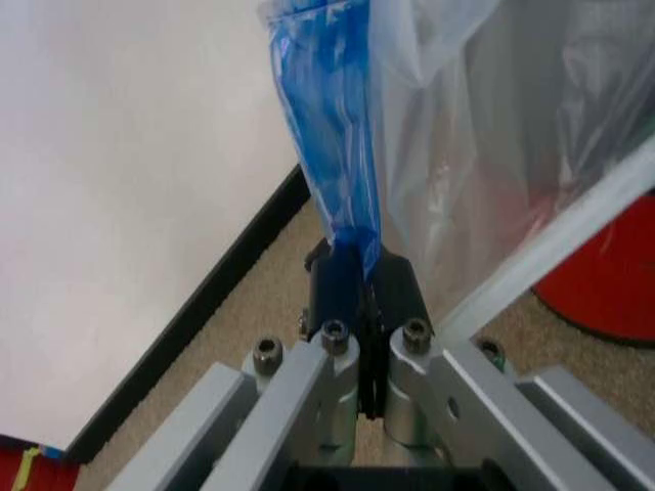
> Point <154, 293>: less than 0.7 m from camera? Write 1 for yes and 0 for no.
1
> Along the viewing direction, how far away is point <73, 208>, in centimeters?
44.3
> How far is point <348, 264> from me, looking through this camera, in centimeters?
11.8
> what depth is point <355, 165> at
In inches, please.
4.8
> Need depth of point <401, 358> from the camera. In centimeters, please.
9.0
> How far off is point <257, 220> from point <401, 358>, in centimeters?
48.4
